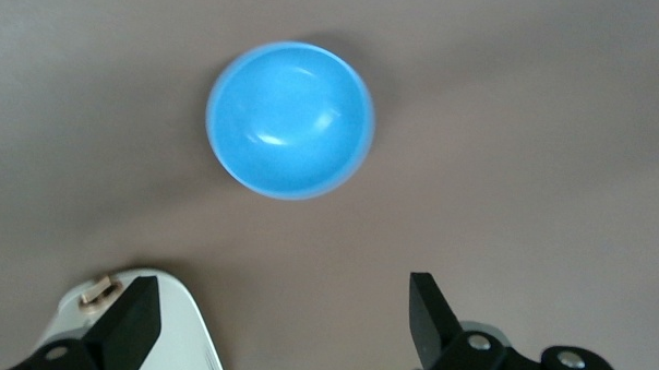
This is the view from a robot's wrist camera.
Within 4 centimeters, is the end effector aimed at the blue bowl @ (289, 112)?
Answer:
No
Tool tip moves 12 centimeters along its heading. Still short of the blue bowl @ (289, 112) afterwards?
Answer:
Yes
